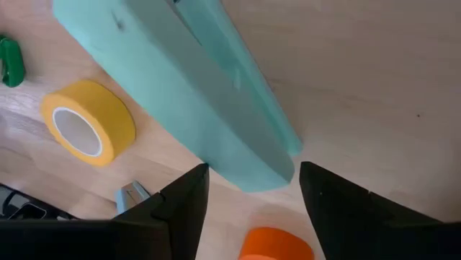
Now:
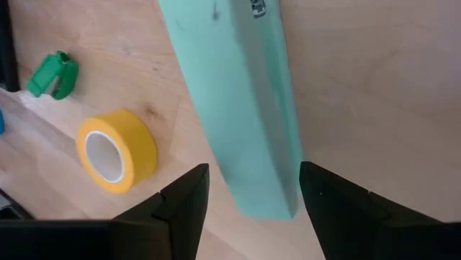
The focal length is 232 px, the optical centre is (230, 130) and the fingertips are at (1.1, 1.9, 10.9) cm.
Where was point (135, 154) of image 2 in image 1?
[107, 126]
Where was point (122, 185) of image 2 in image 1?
[104, 159]
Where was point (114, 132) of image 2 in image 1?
[78, 106]
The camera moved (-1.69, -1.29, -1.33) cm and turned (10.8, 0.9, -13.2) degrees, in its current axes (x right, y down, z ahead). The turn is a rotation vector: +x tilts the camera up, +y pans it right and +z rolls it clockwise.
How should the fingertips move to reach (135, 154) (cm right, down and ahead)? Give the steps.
Match in image 1: (107, 126)
Lens distortion: small
With the camera's turn undone = (107, 126) rotated by (-10.8, -0.9, 13.2) degrees = (101, 141)
Shift in x = 101 - 135 = -34 px
Pixels from centre = 101 - 230 = -129 px
Depth = (focal length * move right - pixels from centre * move ahead) / shift = (232 * (-1.69) - (-129) * (-1.33)) / (-34) = (-392.08 - 171.57) / (-34) = -563.65 / (-34) = 16.6 cm
Right of the camera = (x - centre x) * depth / focal length = (135 - 230) * 16.6 / 232 = -6.8 cm
Down from the camera = (y - centre y) * depth / focal length = (154 - 130) * 16.6 / 232 = 1.7 cm
Offset = (right, down, depth) - fingertips = (-6.8, 1.7, 16.6) - (1.1, 1.9, 10.9) = (-7.9, -0.2, 5.7) cm
Would closing now pinch that exact spot? no
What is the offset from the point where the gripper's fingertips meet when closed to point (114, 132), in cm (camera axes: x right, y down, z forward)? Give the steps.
Match in image 1: (78, 106)
Lens distortion: small
With the camera's turn undone = (78, 106) rotated by (-10.8, -0.9, 13.2) degrees = (80, 115)
Shift in x = 80 - 114 = -34 px
Pixels from centre = 80 - 230 = -150 px
Depth = (focal length * move right - pixels from centre * move ahead) / shift = (232 * (-1.69) - (-150) * (-1.33)) / (-34) = (-392.08 - 199.5) / (-34) = -591.58 / (-34) = 17.4 cm
Right of the camera = (x - centre x) * depth / focal length = (114 - 230) * 17.4 / 232 = -8.7 cm
Down from the camera = (y - centre y) * depth / focal length = (132 - 130) * 17.4 / 232 = 0.1 cm
Offset = (right, down, depth) - fingertips = (-8.7, 0.1, 17.4) - (1.1, 1.9, 10.9) = (-9.8, -1.8, 6.5) cm
Would closing now pinch that exact spot? no
